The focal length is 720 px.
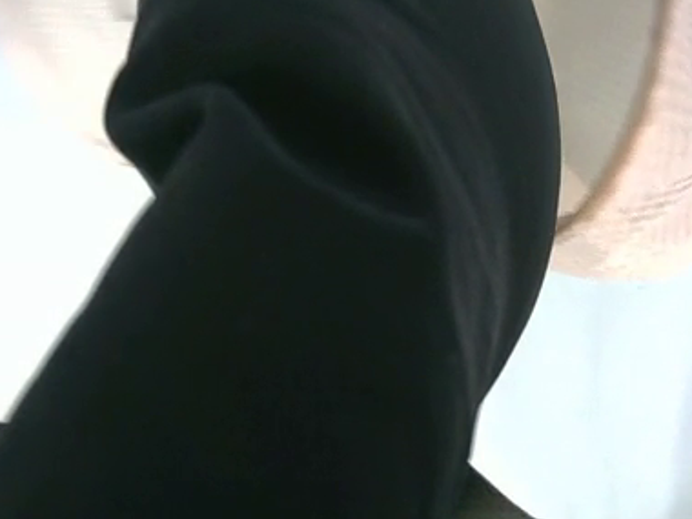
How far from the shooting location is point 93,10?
337 millimetres

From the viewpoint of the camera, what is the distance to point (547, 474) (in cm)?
32.4

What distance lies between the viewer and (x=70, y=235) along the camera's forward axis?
374mm

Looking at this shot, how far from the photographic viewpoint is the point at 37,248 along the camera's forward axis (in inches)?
15.08

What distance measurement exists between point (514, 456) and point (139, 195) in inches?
8.68

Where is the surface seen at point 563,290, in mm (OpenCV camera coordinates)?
(92, 13, 302)

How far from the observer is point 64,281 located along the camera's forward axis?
1.255 ft

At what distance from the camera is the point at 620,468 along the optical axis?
31.3 centimetres

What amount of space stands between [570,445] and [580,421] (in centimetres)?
1.3

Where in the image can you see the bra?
[332, 235]

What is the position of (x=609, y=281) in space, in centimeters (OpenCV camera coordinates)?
(10.9, 0.9, 29.4)

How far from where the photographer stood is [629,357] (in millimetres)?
300

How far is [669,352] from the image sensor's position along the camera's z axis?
294 mm
